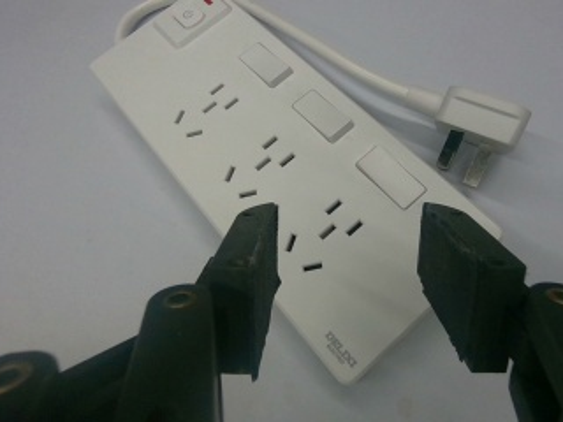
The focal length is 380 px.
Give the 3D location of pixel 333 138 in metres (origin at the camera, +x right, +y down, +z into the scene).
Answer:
(0.024, -0.033, 0.170)

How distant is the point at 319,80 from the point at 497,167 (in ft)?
0.312

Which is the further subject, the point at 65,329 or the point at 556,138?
the point at 65,329

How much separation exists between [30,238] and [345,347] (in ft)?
0.591

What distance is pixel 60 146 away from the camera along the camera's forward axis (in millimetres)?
237

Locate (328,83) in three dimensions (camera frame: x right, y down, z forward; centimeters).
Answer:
(2.3, -6.1, 18.2)

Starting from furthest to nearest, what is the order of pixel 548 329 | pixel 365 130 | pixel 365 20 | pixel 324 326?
pixel 365 20 → pixel 365 130 → pixel 324 326 → pixel 548 329

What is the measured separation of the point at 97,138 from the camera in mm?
234

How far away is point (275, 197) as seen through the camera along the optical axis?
167mm

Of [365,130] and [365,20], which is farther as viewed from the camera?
[365,20]

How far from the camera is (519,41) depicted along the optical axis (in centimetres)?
19.4

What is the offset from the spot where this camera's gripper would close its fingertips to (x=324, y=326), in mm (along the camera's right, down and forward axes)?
(-3, 37, 32)

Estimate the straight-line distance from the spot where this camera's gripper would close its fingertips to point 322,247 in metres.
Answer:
0.044

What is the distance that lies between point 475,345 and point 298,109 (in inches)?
5.32

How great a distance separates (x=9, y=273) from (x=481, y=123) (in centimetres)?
24.2

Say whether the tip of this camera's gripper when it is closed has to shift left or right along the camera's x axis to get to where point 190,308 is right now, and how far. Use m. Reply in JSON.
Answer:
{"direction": "left", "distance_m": 0.035}

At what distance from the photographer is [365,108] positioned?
0.662 feet

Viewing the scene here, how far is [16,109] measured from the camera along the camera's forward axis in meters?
0.256

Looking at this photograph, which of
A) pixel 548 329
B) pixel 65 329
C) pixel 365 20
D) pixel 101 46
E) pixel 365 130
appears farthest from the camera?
pixel 101 46

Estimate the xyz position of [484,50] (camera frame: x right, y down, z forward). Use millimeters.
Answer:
(111, -88, 197)

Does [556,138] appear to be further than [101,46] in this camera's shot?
No

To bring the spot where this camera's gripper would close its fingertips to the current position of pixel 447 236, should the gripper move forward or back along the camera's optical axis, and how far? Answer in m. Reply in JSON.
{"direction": "back", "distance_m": 0.028}

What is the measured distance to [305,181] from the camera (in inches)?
6.55

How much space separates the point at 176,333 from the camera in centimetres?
6.2

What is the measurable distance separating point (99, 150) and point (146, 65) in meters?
0.057

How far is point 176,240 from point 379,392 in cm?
11.9

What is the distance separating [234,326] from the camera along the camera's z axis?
2.83 inches
